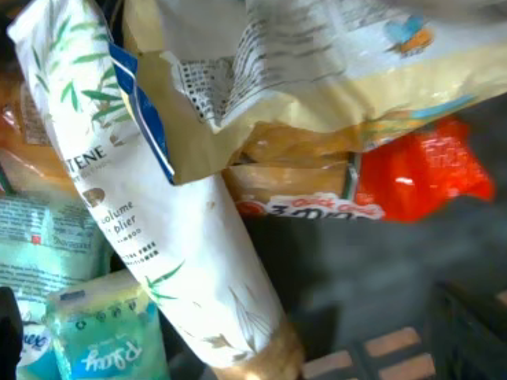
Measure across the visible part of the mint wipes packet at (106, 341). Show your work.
True size ≈ 5.1 cm
Edge pixels: (55, 351), (160, 332)
Apparent size = √((160 − 55)² + (351 − 332)²) = 107 px
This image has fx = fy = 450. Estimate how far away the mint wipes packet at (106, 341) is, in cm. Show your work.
Distance from the camera = focal length × true size / apparent size = 450 × 5.1 / 107 = 21.4 cm
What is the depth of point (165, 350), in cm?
25.9
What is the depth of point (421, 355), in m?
0.218
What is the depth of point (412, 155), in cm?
19.9
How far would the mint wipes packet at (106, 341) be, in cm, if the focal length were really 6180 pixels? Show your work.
Distance from the camera = focal length × true size / apparent size = 6180 × 5.1 / 107 = 294.6 cm
